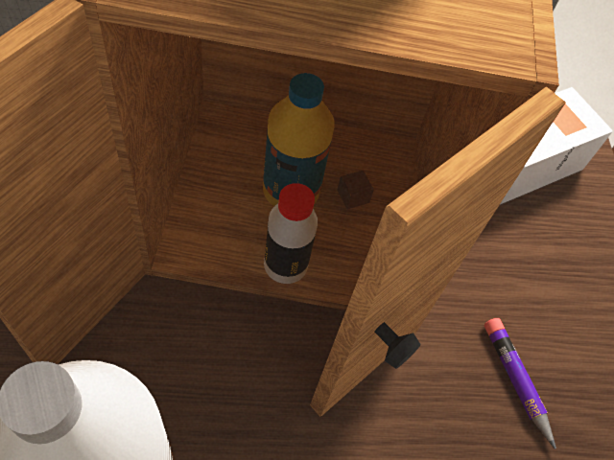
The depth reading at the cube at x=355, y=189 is 66.8 centimeters.
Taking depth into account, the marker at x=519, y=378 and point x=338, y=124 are 33.6 centimeters apart.
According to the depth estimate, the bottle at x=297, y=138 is 58.2 centimeters from the camera.
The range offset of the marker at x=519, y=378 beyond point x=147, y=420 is 28.0 centimeters.
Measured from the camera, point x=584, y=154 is 72.5 centimeters away.
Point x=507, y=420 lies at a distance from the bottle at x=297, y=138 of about 32.1 centimeters.
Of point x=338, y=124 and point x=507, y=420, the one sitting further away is point x=338, y=124.
